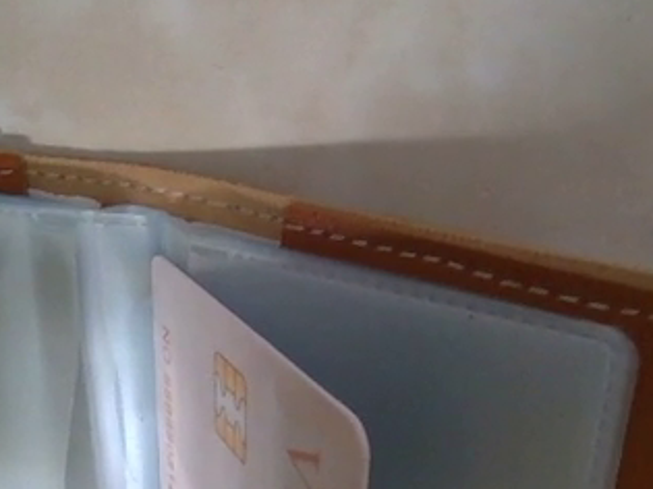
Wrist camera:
The segment joining the pale credit card at (268, 436) and point (67, 15) has a length of 6.3 centimeters.
The real-world distance between point (59, 235) and point (367, 112) is approximately 4.8 centimeters.
Checking the pale credit card at (268, 436) against point (67, 15), the one with less depth is the pale credit card at (268, 436).
